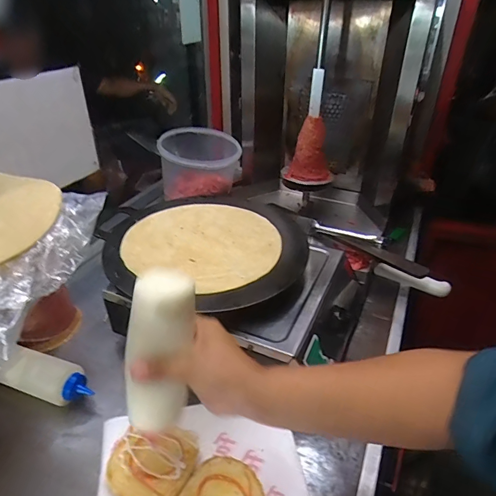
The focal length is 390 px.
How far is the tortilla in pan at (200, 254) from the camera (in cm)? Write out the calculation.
Edges: (119, 249), (282, 249)
True span ≈ 28.2 cm
Apparent span = 282 − 119 = 163 px
Distance = focal length × true span ÷ apparent span = 390 × 28.2 ÷ 163 = 67.5 cm
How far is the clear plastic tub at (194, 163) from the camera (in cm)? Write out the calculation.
Edges: (158, 151), (242, 151)
True span ≈ 22.3 cm
Apparent span = 242 − 158 = 84 px
Distance = focal length × true span ÷ apparent span = 390 × 22.3 ÷ 84 = 103.5 cm
